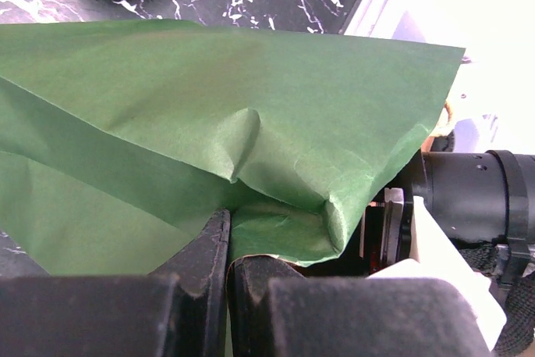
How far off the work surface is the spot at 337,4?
Its height is 0.0 centimetres.
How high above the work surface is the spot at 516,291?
Its height is 31.1 centimetres.
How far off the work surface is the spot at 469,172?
Its height is 29.5 centimetres.
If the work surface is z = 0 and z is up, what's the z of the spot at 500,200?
Its height is 30.6 centimetres.
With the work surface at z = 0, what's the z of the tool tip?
I'd estimate 23.6 centimetres.
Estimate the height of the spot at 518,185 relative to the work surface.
It's 31.0 centimetres up.
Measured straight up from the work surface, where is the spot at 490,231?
It's 30.4 centimetres up.
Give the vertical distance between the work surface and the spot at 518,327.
It's 31.4 centimetres up.
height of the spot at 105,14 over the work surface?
Its height is 0.0 centimetres.
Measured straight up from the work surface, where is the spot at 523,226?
Its height is 31.4 centimetres.
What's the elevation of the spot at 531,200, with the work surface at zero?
It's 31.4 centimetres up.
